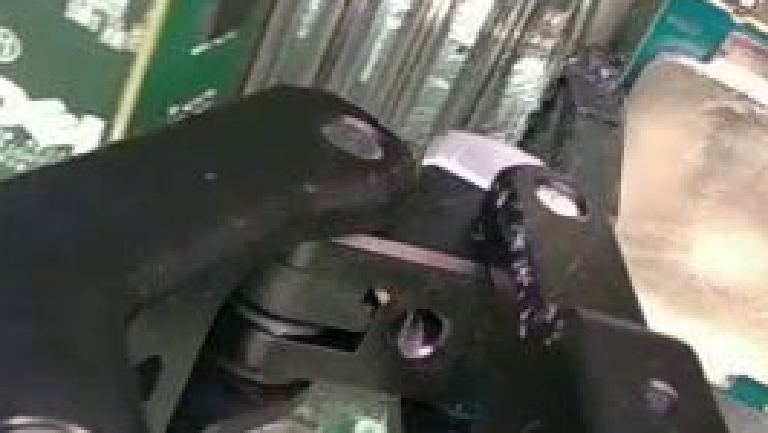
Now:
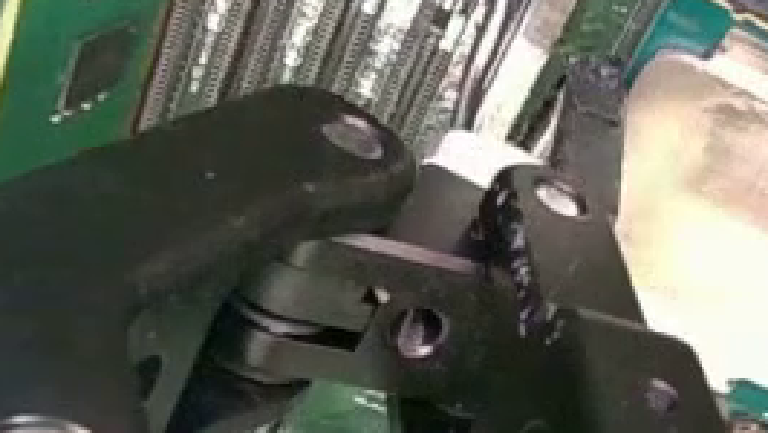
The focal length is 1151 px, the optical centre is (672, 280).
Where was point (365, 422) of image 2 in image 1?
hidden
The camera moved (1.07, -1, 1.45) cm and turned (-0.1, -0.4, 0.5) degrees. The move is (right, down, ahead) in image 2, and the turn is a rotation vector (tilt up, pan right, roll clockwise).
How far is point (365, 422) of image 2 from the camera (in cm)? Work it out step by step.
In image 1: hidden, so can't triangulate
Depth by eye ~ 18.3 cm
